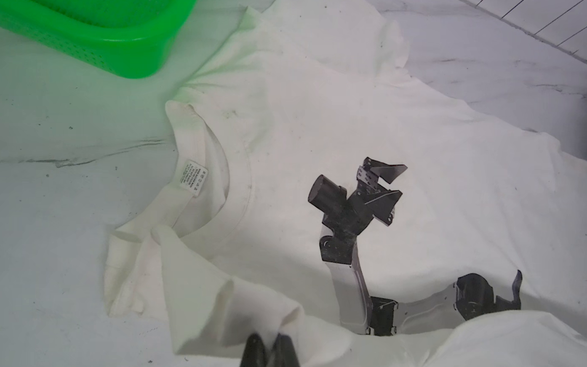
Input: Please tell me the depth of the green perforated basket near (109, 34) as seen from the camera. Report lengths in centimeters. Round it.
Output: 20
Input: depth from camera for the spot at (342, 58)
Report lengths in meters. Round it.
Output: 0.37
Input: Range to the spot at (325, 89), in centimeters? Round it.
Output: 35
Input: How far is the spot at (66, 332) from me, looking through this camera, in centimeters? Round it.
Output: 21
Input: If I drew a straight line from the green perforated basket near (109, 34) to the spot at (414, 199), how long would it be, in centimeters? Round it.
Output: 34
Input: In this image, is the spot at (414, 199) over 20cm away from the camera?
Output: yes
